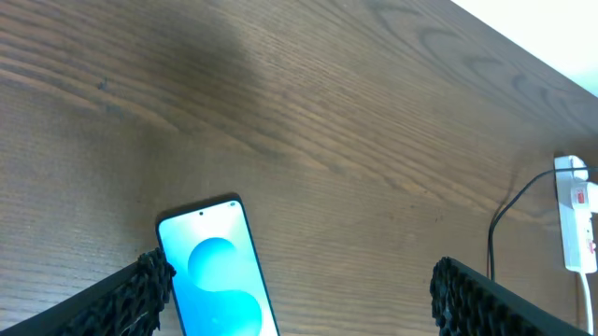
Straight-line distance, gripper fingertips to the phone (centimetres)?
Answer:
Approx. 18 cm.
